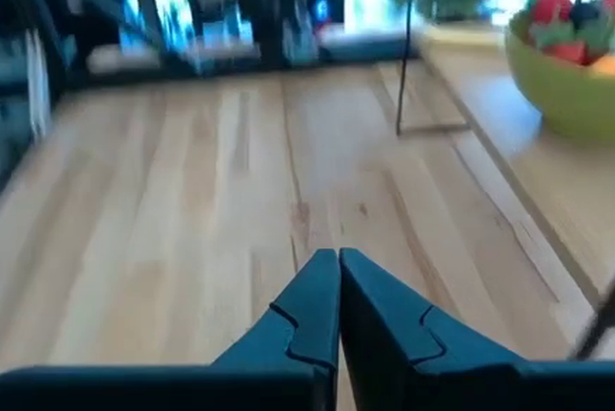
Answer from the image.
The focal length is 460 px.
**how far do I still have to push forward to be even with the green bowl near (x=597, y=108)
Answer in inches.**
7.7 in

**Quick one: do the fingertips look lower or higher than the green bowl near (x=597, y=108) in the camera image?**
Lower

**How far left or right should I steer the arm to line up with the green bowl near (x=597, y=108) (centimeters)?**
Right 17.8 cm

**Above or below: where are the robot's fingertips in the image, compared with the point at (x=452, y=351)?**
Above

